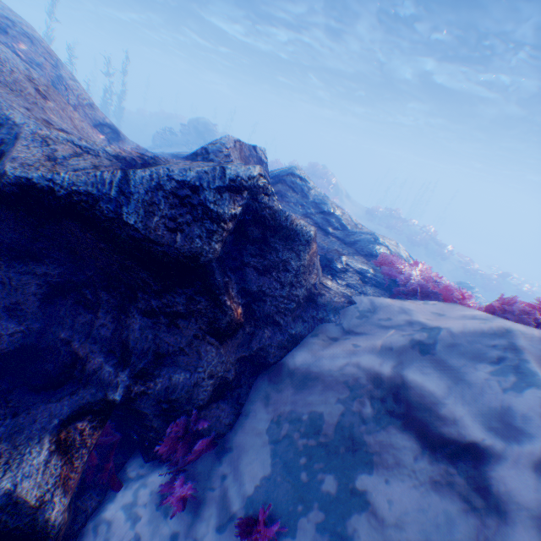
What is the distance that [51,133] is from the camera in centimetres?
310

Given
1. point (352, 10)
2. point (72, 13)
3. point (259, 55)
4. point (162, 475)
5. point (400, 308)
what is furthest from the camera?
point (72, 13)

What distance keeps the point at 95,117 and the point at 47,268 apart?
6491 mm

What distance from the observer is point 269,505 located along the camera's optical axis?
9.29 ft

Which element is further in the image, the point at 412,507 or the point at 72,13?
the point at 72,13

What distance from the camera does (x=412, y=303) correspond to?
14.8 feet

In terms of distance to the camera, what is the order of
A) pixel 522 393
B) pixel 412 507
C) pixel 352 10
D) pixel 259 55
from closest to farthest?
pixel 412 507 < pixel 522 393 < pixel 352 10 < pixel 259 55

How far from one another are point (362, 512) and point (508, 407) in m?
1.81

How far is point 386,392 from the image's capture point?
3227mm

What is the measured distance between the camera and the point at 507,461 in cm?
253

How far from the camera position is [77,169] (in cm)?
295

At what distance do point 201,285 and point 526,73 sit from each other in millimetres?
22920

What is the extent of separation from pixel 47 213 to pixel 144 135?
3288 cm

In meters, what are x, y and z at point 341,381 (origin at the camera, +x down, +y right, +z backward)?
(1.43, 0.91, -3.49)

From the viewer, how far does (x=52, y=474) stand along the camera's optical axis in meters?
2.21

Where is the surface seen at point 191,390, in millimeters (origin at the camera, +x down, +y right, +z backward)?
(1446, -949, -3248)

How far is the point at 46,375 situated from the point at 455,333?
5022mm

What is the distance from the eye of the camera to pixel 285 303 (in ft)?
13.0

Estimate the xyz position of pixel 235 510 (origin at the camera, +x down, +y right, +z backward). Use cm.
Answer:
(261, -38, -295)

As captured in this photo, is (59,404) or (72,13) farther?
(72,13)

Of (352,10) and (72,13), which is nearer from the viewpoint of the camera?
(352,10)

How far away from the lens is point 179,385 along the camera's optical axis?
317cm

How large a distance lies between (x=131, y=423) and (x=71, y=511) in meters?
0.84
